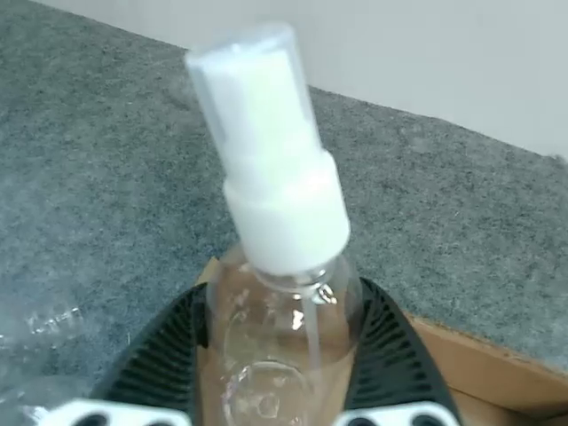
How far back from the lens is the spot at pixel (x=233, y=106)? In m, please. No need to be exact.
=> roughly 0.07 m
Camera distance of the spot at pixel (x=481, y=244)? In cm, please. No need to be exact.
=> roughly 22 cm
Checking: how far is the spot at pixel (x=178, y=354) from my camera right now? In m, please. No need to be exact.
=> roughly 0.09 m
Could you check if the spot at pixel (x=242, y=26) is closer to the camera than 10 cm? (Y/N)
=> N
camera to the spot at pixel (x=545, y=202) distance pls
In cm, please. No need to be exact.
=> roughly 23 cm
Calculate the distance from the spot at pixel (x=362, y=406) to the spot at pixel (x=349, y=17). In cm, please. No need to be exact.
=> roughly 23 cm
